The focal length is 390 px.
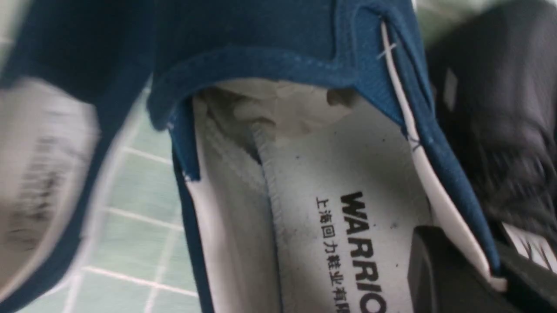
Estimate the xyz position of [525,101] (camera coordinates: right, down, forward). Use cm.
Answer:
(13.6, -3.5, 22.7)

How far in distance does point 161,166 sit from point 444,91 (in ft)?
0.619

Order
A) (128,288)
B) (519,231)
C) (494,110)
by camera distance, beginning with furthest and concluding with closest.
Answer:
(128,288), (494,110), (519,231)

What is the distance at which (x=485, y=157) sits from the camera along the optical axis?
217 mm

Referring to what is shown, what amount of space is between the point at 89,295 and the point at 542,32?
331 millimetres

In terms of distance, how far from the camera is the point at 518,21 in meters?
0.239

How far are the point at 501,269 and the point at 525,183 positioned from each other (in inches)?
5.73

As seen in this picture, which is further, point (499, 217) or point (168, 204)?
point (168, 204)

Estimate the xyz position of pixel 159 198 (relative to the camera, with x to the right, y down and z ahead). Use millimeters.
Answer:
(-86, 23, 269)

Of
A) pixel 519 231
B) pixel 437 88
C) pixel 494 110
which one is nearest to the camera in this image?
pixel 519 231

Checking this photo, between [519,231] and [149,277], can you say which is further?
[149,277]

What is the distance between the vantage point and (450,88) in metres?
0.239

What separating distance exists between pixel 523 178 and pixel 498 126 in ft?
0.102

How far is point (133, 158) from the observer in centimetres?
26.6

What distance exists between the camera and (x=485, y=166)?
0.215 m

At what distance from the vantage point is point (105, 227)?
10.41 inches

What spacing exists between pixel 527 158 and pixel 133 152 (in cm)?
23.9

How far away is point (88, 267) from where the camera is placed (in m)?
0.263

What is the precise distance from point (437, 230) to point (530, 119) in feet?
0.518

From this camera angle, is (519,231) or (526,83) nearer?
(519,231)

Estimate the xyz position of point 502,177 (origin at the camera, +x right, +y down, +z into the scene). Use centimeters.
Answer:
(11.5, 0.7, 21.1)

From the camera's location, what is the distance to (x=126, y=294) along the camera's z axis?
0.266 metres

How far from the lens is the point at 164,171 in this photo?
0.882 ft
